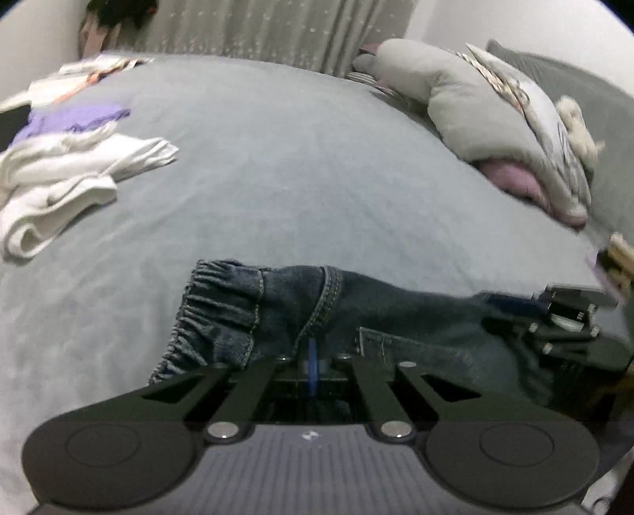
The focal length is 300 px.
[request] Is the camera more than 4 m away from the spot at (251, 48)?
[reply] No.
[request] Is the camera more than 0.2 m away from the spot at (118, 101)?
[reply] Yes.
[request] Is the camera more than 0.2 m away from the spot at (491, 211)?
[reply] Yes.
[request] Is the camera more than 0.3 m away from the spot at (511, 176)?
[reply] Yes.
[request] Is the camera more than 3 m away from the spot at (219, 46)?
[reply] No.
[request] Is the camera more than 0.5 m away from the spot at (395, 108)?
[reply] Yes.
